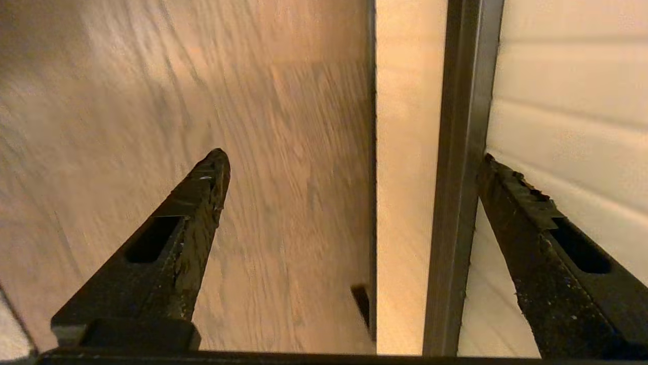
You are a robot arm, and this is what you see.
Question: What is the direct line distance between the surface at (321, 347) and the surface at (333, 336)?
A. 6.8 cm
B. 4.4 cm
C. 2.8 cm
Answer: C

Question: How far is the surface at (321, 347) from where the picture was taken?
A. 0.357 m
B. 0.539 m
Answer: B

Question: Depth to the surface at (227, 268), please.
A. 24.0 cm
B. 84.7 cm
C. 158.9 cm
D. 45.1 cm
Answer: D

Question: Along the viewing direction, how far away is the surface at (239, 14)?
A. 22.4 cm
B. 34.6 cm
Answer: B

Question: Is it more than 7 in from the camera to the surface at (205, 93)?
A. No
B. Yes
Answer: B

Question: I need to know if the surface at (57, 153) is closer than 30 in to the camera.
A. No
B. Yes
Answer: B

